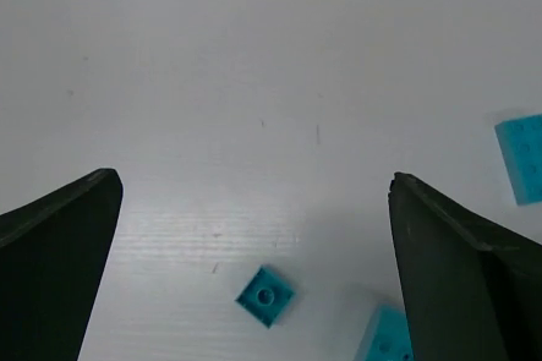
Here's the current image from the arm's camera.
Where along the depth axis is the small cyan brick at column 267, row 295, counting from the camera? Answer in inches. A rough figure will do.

about 14 inches

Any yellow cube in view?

no

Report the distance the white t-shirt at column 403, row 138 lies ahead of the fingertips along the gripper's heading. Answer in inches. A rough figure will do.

not in the image

